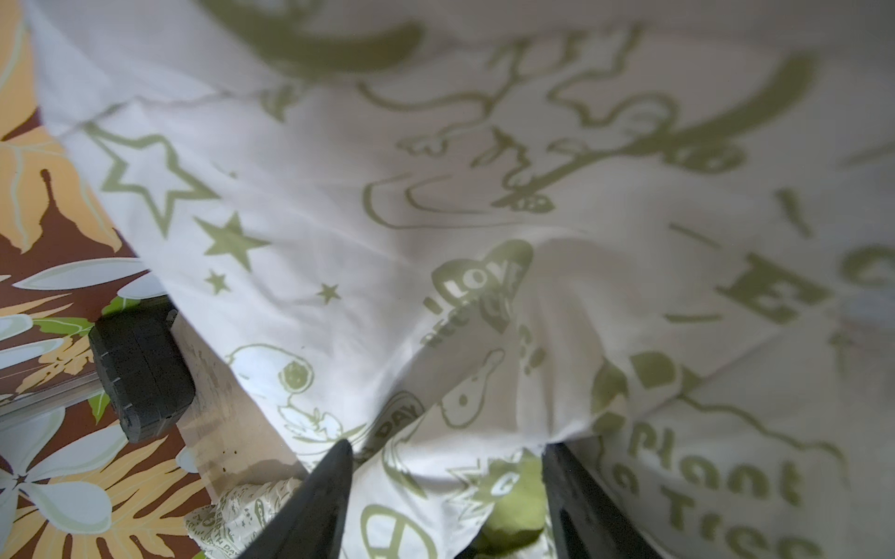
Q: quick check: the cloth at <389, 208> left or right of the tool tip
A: The side of the gripper that the cloth at <389, 208> is on is the left.
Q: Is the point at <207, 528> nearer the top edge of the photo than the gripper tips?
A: No.
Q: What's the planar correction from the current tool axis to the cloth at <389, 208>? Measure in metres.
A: Aligning the claw with the cloth at <389, 208> in the gripper frame takes 0.015 metres left and 0.067 metres up.
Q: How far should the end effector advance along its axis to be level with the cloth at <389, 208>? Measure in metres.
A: The gripper's remaining advance to be level with the cloth at <389, 208> is 0.016 metres.
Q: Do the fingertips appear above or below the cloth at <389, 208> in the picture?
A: In the picture, the fingertips are below the cloth at <389, 208>.
